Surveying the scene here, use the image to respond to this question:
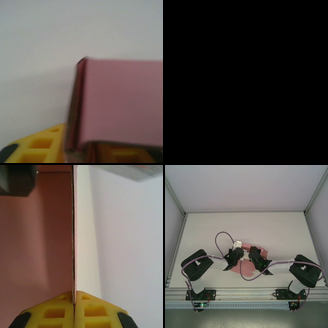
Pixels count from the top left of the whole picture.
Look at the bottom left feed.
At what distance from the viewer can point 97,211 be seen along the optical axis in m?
0.540

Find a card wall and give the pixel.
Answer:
(73, 233)

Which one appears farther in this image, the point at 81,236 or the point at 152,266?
the point at 152,266

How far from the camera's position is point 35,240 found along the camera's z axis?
139 mm

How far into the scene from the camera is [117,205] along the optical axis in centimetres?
51.5

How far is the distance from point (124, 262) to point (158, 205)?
24.3 centimetres

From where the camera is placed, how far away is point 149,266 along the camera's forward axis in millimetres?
533

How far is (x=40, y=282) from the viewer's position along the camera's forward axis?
0.136m

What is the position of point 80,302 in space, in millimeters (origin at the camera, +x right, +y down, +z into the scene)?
(-1, 31, 74)

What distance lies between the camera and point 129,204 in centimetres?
49.9

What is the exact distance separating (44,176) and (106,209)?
424 mm

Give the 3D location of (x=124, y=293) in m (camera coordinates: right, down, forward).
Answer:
(0.193, 0.210, 0.608)

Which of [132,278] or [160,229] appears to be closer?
[160,229]

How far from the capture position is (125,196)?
49.6 cm

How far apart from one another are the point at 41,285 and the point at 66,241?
0.053 meters

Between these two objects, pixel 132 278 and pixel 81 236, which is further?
pixel 132 278

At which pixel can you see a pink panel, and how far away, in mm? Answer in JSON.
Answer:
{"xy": [20, 243], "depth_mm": 136}

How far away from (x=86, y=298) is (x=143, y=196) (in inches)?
19.40

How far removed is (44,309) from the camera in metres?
0.067
